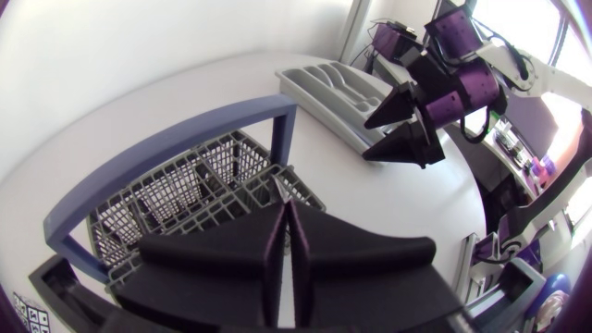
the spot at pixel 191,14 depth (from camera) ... 45.9 centimetres
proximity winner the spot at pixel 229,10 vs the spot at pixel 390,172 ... the spot at pixel 390,172
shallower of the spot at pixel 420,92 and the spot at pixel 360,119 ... the spot at pixel 420,92
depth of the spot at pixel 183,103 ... 45.3 centimetres
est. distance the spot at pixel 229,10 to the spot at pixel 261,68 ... 23.0 centimetres
